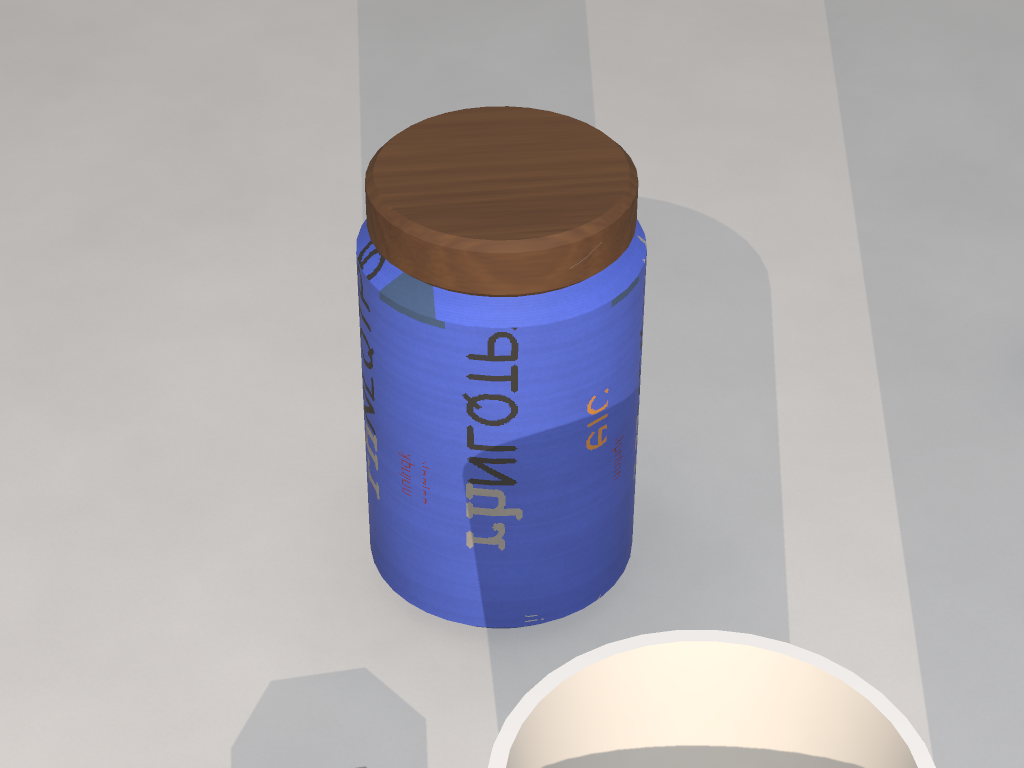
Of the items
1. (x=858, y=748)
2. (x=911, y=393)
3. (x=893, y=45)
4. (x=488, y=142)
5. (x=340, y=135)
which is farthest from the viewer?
(x=893, y=45)

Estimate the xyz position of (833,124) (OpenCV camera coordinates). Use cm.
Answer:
(11.1, -8.9, 73.5)

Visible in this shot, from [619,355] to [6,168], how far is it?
0.976 ft

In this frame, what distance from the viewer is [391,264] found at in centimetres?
48.3

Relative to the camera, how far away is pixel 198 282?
656 mm

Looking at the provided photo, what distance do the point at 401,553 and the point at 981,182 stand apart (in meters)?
0.278

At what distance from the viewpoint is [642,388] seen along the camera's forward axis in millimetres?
614

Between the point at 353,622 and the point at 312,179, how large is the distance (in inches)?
8.39

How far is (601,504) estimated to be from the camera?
1.691 feet

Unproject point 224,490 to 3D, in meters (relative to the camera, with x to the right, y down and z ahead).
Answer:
(-0.078, 0.029, 0.577)

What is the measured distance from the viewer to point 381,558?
0.536 m

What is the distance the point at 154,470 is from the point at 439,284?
0.146 metres

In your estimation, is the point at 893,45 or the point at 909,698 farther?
the point at 893,45

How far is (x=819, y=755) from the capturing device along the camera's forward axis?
384 millimetres

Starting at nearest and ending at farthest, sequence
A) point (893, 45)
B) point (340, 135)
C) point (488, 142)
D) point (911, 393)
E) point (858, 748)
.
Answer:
point (858, 748) → point (488, 142) → point (911, 393) → point (340, 135) → point (893, 45)

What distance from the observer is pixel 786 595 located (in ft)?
1.787

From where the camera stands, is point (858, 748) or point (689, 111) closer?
point (858, 748)

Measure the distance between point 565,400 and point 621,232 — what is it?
0.041 metres

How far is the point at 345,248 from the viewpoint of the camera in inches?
26.45

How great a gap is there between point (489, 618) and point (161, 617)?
0.084 m

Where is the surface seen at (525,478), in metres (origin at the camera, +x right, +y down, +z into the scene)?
(0.003, 0.022, 0.498)

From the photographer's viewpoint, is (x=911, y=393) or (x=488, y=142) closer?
(x=488, y=142)

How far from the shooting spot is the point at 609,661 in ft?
1.243
